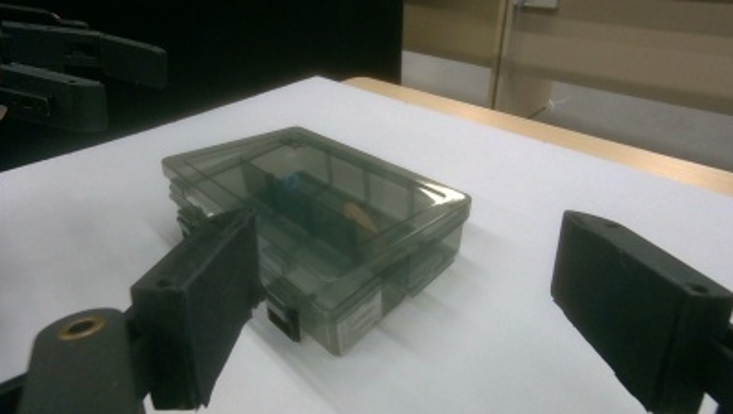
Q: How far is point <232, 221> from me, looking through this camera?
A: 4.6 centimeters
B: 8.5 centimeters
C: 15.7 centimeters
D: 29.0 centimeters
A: B: 8.5 centimeters
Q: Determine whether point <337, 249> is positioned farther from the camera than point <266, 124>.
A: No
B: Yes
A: A: No
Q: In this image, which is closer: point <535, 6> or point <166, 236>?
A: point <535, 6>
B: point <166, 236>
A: B: point <166, 236>
